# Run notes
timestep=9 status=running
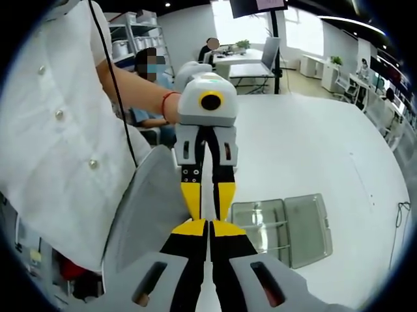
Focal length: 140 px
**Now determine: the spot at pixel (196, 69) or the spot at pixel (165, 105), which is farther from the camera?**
the spot at pixel (165, 105)

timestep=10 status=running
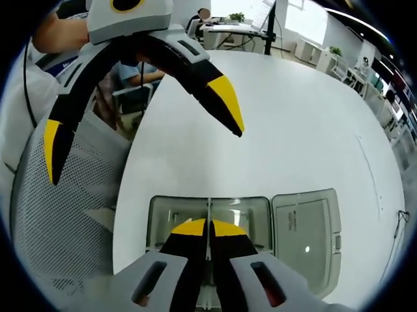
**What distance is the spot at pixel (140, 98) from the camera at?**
approx. 73.9 centimetres

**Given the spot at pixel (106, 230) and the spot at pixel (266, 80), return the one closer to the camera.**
the spot at pixel (106, 230)

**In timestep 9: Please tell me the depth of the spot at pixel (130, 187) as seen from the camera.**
approx. 22.5 centimetres

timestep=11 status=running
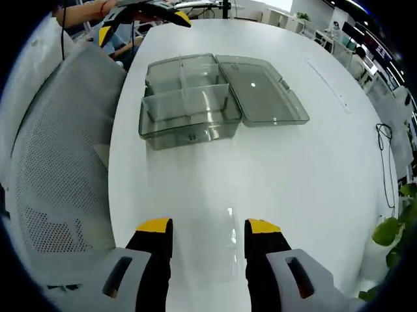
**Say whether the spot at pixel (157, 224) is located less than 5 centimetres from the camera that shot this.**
nope

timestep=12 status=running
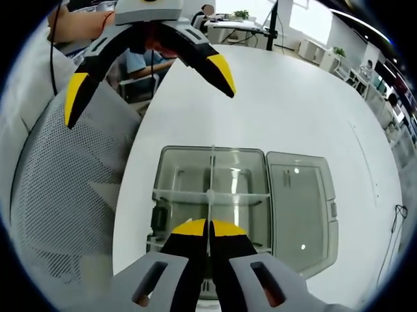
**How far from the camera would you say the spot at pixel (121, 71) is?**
approx. 63.1 centimetres

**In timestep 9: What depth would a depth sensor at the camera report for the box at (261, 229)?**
approx. 26.3 centimetres

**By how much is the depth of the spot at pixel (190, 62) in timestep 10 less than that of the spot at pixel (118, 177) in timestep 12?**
11.7 centimetres

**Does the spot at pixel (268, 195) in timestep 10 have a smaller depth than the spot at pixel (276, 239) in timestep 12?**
nope

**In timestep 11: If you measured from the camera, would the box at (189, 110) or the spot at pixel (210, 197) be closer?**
the spot at pixel (210, 197)

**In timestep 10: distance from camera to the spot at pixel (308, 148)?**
approx. 20.0 centimetres

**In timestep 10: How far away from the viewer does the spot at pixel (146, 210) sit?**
approx. 15.8 centimetres

